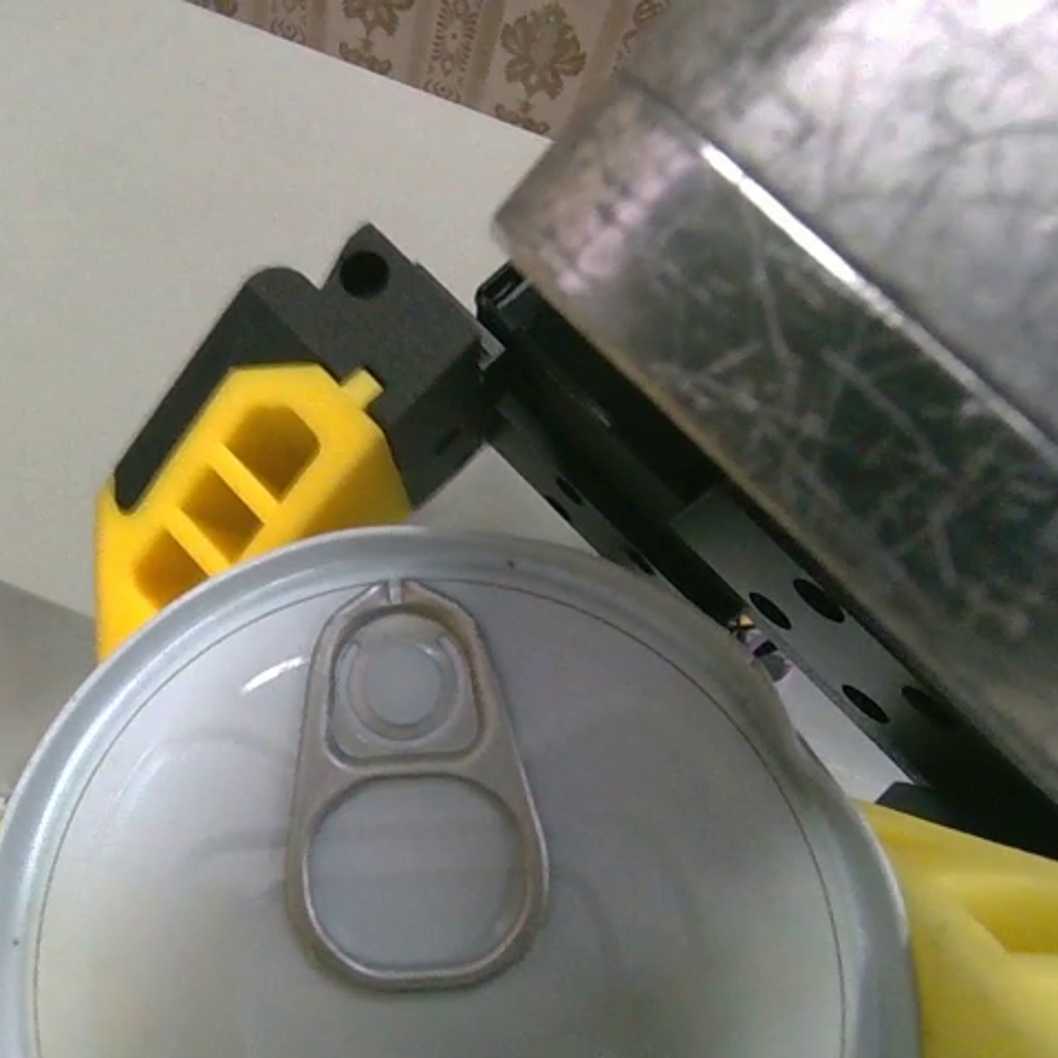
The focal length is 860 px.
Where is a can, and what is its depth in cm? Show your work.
Location: (417, 792)
Edge pixels: (16, 792), (840, 792)
Size in pixels = 840 - 16 = 824 px
Real size ≈ 6.5 cm
Depth = focal length * real size / size in pixels = 860 * 6.5 / 824 = 6.8 cm
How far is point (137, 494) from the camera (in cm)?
11.0
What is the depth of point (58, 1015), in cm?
6.4
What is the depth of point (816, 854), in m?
0.065
